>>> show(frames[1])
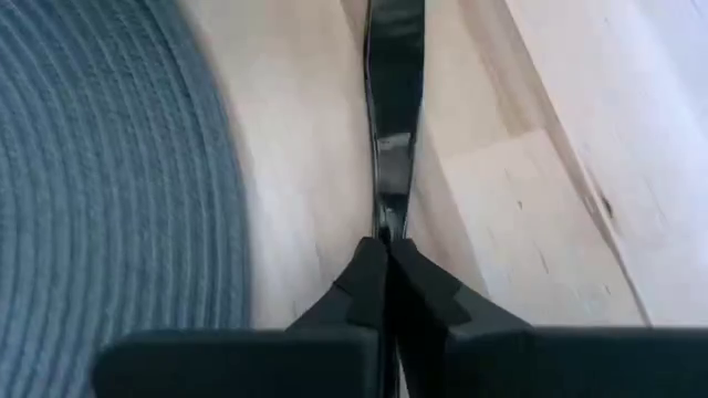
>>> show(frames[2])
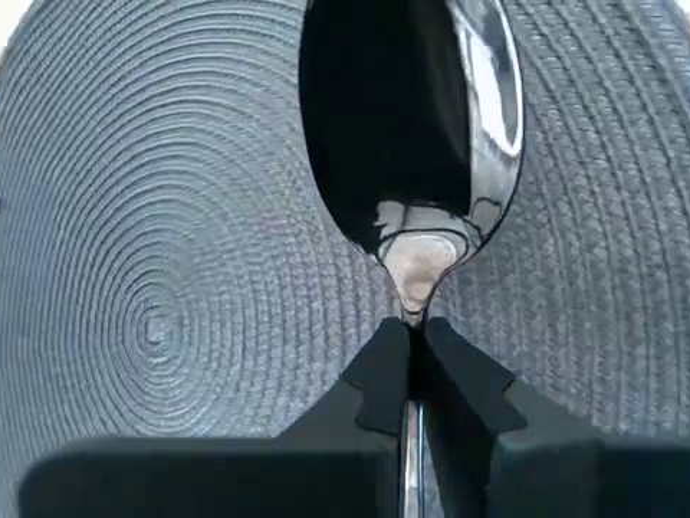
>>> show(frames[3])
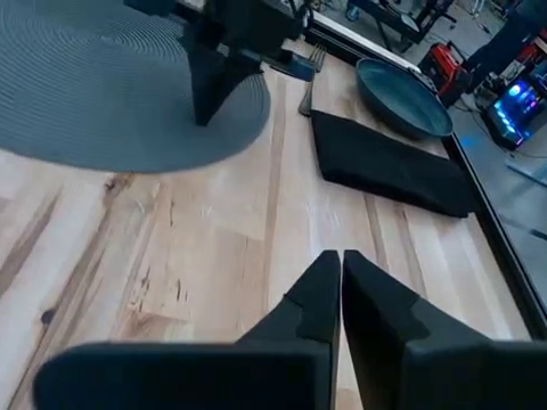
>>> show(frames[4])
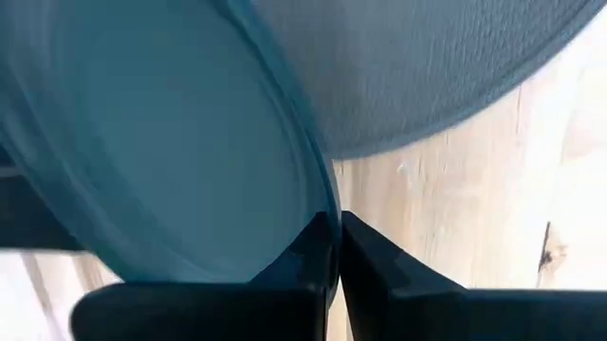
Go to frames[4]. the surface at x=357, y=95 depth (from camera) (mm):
193
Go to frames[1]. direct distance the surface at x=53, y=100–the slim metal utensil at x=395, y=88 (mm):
112
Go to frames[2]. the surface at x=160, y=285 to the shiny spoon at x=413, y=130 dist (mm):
141
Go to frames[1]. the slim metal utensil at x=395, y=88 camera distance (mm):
112
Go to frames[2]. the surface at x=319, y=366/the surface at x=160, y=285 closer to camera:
surface at x=319, y=366
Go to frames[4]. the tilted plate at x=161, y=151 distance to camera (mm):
143
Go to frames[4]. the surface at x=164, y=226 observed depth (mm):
157
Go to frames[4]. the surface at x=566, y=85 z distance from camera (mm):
182
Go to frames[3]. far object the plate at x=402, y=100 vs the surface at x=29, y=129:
plate at x=402, y=100
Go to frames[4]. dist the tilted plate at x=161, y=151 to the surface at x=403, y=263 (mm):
121
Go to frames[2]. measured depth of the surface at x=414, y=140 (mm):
92
